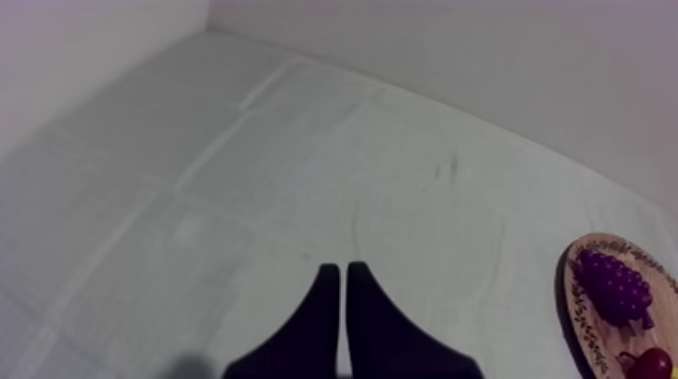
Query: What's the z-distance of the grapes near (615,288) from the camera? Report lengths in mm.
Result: 360mm.
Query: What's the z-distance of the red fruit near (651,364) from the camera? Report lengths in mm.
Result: 273mm.
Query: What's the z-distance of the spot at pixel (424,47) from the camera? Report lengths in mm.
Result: 612mm.
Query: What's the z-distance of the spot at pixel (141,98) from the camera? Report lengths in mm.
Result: 485mm.
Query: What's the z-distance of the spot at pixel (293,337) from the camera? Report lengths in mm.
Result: 78mm.
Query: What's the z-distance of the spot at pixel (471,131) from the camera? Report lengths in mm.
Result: 610mm.
